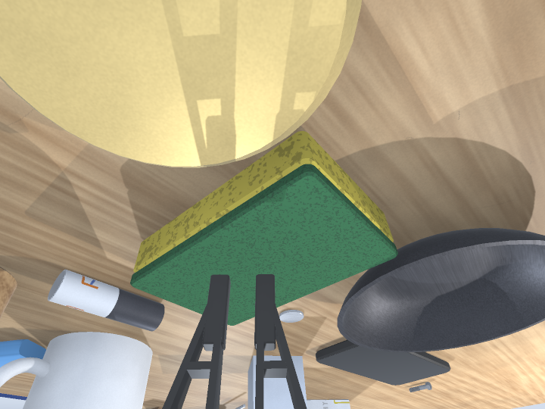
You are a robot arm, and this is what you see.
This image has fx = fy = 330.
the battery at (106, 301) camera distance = 8 in
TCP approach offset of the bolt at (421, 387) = 2 in
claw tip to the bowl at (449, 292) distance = 7 in
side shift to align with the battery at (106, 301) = 3 in to the left
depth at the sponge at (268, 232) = 5 in
